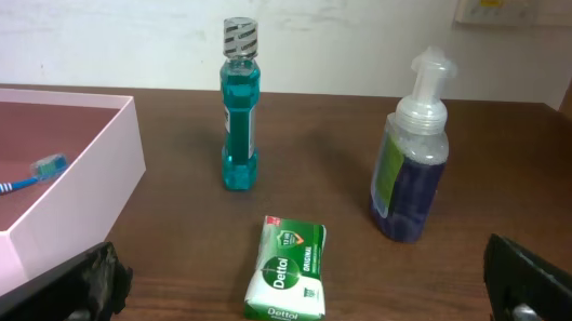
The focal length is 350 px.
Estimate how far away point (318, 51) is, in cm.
60.0
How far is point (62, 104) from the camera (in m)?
0.360
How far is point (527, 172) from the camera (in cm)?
45.9
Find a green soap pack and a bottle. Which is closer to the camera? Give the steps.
Green soap pack: pixel (284, 296), depth ≈ 24.2 cm
Bottle: pixel (414, 148), depth ≈ 29.5 cm
Depths: 24.2 < 29.5
Closer to the camera: green soap pack
